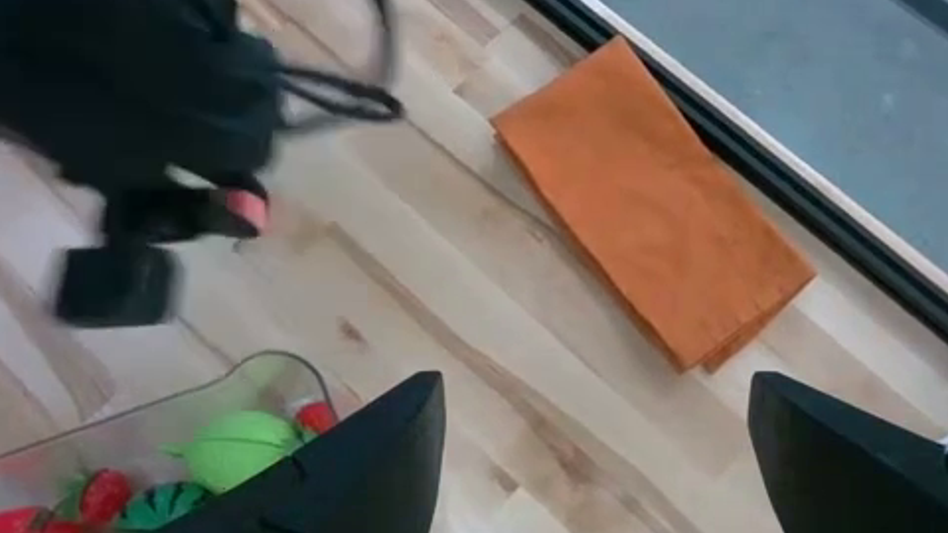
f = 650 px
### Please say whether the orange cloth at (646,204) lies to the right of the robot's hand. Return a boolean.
true

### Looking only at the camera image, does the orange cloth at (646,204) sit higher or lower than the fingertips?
The orange cloth at (646,204) is higher in the camera image.

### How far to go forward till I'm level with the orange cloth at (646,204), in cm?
It's 36 cm.

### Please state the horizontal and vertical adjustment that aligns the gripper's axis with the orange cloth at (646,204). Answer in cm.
Move 5 cm right and 5 cm down.

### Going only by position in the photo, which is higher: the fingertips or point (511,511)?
In the photo, the fingertips appear higher than point (511,511).

